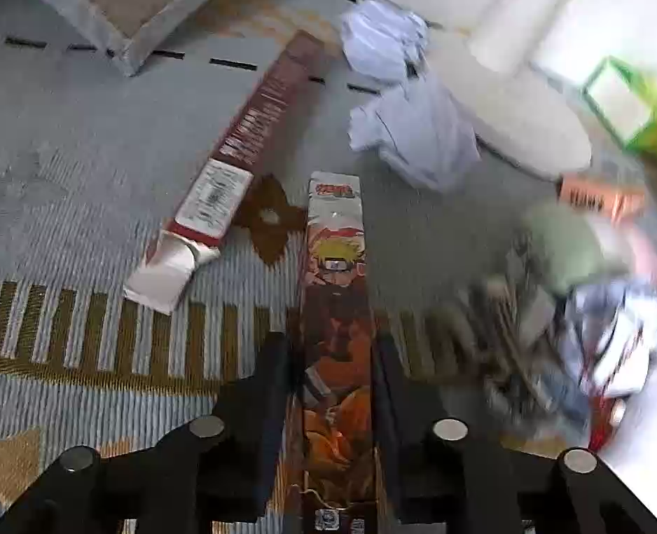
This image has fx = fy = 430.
[request] Can you tell how far pixel (545, 59) is from the camera?
a. 372 millimetres
b. 224 millimetres
[reply] a
[request] What is the distance between the camera and pixel (256, 226)?
a. 153 millimetres
b. 23 millimetres
c. 44 millimetres
d. 82 millimetres
[reply] a
[request] Is pixel (543, 387) more distant from the camera than 70 millimetres?
a. Yes
b. No
[reply] a
[request] What's the camera's distance to pixel (494, 102)?
a. 249 millimetres
b. 403 millimetres
c. 653 millimetres
[reply] a
[request] Estimate depth: pixel (601, 314).
a. 92 millimetres
b. 147 millimetres
c. 235 millimetres
d. 58 millimetres
[reply] b
[request] Depth comparison between pixel (475, 192) and pixel (221, 422): which is farther?
a. pixel (475, 192)
b. pixel (221, 422)
[reply] a
